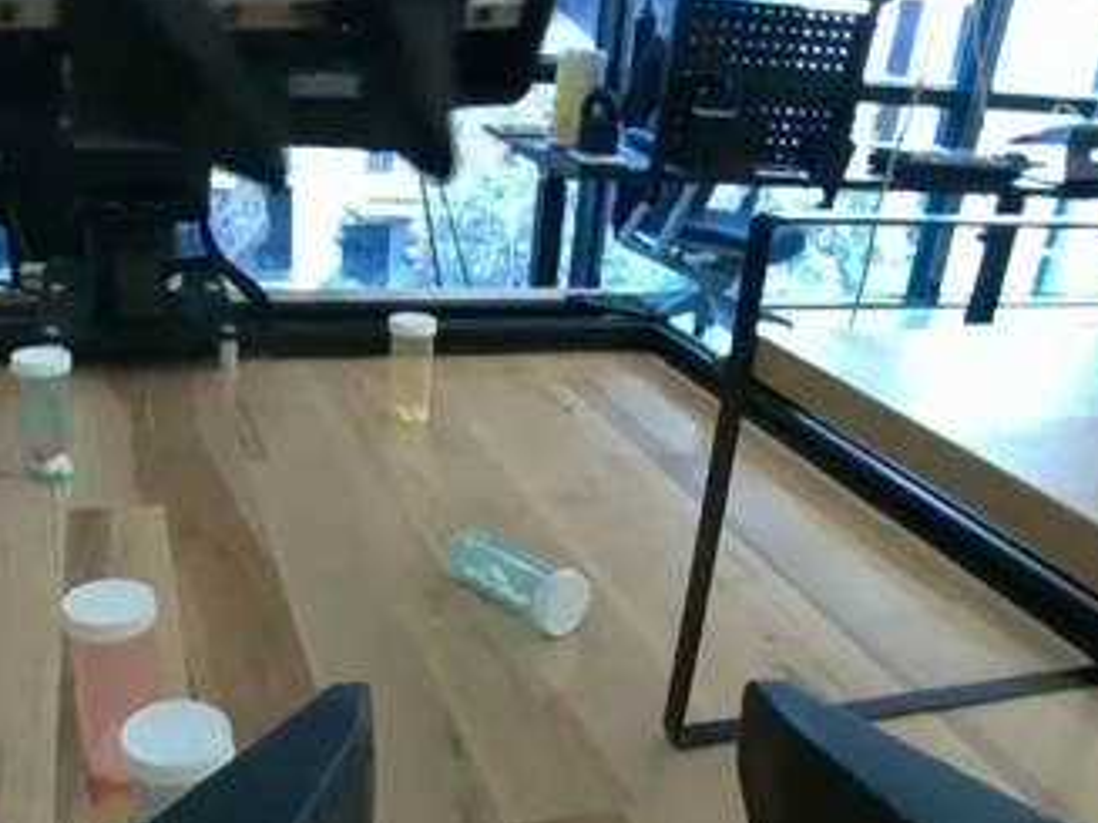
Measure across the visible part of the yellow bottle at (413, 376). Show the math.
True span ≈ 6.2 cm
Opposite edges: (413, 314), (413, 421)
Span in pixels = 421 - 314 = 107 px
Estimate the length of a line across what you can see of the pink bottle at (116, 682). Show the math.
True span ≈ 2.4 cm
Opposite edges: (76, 688), (159, 677)
Span in pixels = sqrt((159 - 76)^2 + (688 - 677)^2) = 84 px
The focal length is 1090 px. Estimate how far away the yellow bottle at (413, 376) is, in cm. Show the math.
Distance from the camera = focal length * true span / span in pixels = 1090 * 6.2 / 107 = 63.2 cm
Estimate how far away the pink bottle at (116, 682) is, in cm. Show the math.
Distance from the camera = focal length * true span / span in pixels = 1090 * 2.4 / 84 = 31.1 cm
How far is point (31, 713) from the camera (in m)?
0.364
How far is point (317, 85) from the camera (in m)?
0.312
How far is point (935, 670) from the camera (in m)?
0.437
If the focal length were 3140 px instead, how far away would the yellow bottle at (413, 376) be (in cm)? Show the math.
Distance from the camera = focal length * true span / span in pixels = 3140 * 6.2 / 107 = 181.9 cm
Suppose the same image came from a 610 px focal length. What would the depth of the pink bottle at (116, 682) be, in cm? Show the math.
Distance from the camera = focal length * true span / span in pixels = 610 * 2.4 / 84 = 17.4 cm
